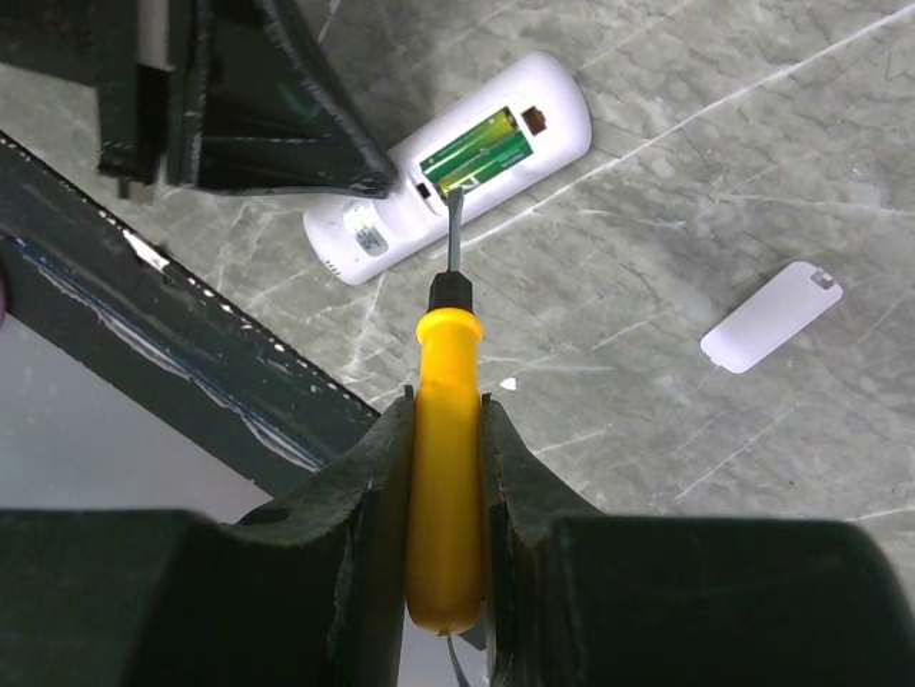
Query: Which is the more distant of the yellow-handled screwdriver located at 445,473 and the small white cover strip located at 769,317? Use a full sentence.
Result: Between the small white cover strip located at 769,317 and the yellow-handled screwdriver located at 445,473, the one that lies farther from the camera is the small white cover strip.
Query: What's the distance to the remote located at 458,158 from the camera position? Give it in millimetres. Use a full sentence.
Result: From the viewpoint of this photo, the remote located at 458,158 is 237 millimetres away.
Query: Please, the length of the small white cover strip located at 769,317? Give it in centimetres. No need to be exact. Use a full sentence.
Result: The overall length of the small white cover strip located at 769,317 works out to 6 centimetres.
